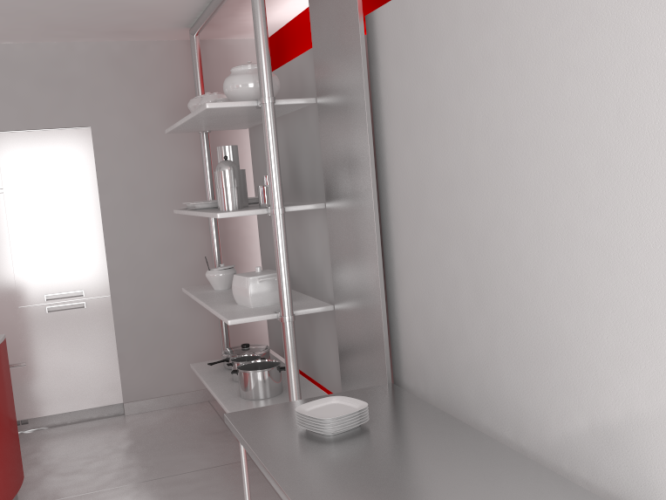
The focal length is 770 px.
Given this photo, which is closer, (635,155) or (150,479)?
(635,155)

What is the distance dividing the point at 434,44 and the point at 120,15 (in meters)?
2.60

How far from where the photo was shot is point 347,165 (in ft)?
11.1

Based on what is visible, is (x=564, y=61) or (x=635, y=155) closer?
(x=635, y=155)

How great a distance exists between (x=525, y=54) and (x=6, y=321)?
4.22 m

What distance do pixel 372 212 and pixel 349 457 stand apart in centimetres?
111

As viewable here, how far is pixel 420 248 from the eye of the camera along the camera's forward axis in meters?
2.94

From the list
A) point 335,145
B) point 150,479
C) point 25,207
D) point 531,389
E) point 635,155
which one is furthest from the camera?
point 25,207

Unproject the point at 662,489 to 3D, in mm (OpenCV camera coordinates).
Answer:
(785, 569, 1822)

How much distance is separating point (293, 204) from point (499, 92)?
1814 millimetres

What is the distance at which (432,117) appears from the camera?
8.94 feet

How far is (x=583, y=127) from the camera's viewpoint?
1956mm

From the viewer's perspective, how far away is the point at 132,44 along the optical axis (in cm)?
538

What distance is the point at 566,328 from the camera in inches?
83.3

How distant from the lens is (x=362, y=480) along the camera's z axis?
7.29 ft

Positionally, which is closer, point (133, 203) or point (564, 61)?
point (564, 61)

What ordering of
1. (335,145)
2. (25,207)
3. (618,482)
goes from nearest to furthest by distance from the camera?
(618,482), (335,145), (25,207)

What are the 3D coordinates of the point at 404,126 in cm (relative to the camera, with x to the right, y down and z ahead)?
(27, -47, 296)

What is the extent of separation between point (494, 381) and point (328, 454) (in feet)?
1.94

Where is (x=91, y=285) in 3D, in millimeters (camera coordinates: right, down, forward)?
(-1670, 248, 5387)

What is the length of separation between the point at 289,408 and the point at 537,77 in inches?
61.8

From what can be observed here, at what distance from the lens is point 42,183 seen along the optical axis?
524cm

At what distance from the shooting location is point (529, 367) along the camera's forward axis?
231 cm
